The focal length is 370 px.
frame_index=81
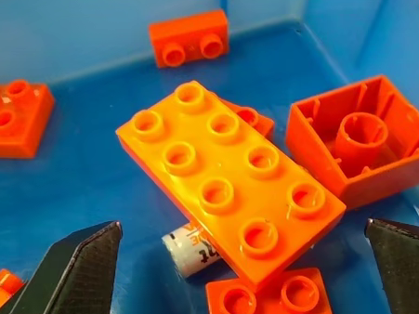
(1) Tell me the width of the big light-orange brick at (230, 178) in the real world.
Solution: 0.033 metres
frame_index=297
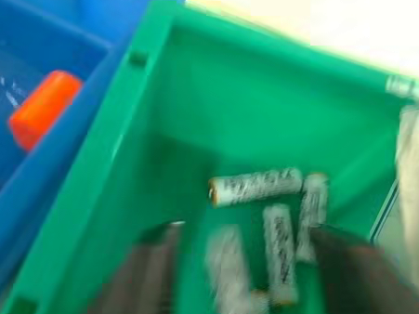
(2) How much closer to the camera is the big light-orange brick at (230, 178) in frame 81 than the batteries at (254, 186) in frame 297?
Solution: 0.088 metres
